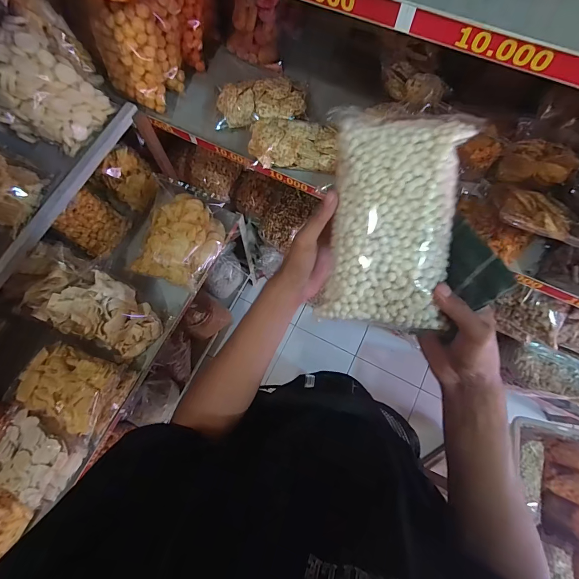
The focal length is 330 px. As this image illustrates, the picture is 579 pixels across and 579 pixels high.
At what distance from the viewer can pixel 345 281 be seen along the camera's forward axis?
12.80 inches

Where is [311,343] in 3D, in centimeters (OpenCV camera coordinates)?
(9.7, 24.0, 147.5)

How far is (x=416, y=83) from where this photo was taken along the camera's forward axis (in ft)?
1.945

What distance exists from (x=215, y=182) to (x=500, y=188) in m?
0.742

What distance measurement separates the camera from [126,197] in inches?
35.67

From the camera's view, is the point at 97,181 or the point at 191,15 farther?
the point at 97,181

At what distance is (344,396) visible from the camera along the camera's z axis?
0.499 m

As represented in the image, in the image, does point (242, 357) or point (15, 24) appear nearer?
point (242, 357)

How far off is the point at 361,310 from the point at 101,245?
825 mm

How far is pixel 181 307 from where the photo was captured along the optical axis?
3.012 feet

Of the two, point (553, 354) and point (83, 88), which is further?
point (553, 354)

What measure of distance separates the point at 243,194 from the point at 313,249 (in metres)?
0.784

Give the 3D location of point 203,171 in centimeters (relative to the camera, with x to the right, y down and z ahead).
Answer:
(-26.3, -36.2, 99.1)

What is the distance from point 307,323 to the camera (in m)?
1.484

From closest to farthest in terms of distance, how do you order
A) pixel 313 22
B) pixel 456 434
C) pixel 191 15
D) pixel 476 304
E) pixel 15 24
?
pixel 476 304 < pixel 456 434 < pixel 15 24 < pixel 191 15 < pixel 313 22

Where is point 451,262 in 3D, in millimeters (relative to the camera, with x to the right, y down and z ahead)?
(155, -27, 320)

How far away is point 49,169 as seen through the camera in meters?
0.682

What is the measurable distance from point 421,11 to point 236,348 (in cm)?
41.1

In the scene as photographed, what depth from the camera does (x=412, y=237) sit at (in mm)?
298

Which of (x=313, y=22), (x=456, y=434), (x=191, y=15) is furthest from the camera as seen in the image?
(x=313, y=22)

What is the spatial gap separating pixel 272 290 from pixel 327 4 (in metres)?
0.326

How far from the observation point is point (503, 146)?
547mm

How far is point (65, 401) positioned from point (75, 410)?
0.033 meters
